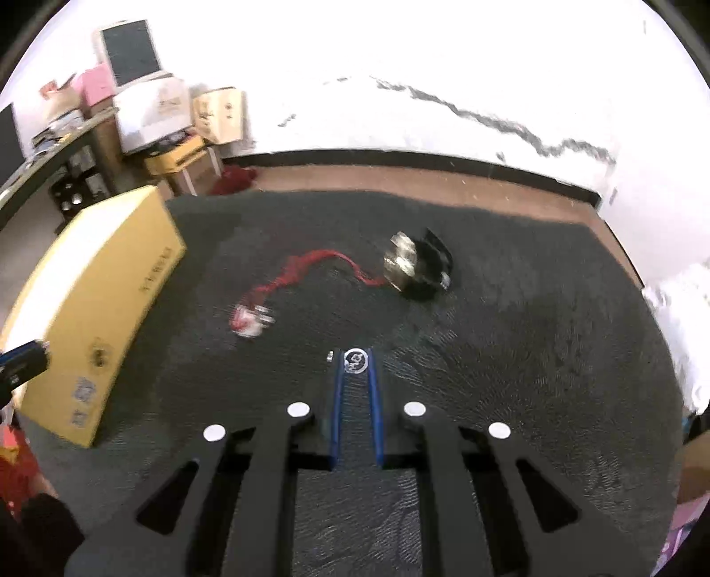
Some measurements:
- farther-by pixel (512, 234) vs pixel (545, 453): 0.172 m.
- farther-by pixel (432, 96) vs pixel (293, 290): 0.806 m.
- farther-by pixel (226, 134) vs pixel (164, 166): 0.230 m.
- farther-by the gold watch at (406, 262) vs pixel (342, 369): 0.131 m.
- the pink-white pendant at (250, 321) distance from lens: 0.246 m.
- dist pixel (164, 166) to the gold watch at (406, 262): 1.397 m.
